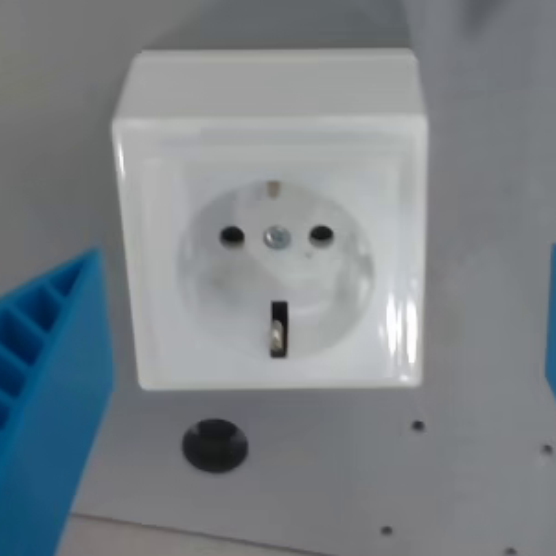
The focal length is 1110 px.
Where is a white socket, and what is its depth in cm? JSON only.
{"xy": [271, 166], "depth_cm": 21.7}
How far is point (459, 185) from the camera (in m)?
0.270
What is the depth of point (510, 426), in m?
0.301
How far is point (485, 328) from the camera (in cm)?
28.8
